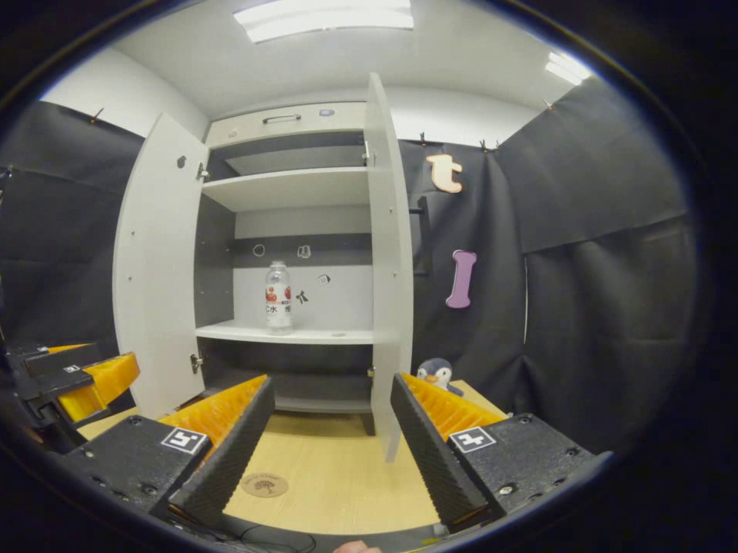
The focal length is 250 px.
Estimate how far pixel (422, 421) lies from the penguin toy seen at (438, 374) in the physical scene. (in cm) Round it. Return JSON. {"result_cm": 66}
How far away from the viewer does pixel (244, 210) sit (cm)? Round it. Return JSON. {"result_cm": 77}
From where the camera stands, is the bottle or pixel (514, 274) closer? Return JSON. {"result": "bottle"}
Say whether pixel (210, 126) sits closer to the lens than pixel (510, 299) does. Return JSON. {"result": true}
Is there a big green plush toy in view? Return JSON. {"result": false}
